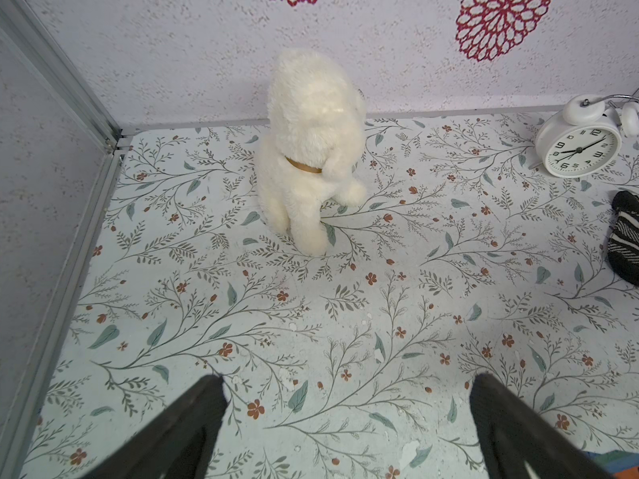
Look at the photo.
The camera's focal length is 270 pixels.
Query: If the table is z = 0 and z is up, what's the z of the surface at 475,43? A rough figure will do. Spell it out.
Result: four inches
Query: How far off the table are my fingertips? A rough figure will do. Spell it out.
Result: ten inches
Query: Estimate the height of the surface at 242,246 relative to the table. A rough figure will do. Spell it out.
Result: zero inches
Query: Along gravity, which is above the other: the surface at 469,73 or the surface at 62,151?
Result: the surface at 469,73
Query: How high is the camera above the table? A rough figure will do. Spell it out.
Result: fourteen inches
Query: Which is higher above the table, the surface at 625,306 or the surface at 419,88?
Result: the surface at 419,88
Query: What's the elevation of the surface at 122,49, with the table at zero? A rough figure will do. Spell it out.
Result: four inches
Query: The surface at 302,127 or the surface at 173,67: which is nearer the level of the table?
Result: the surface at 173,67
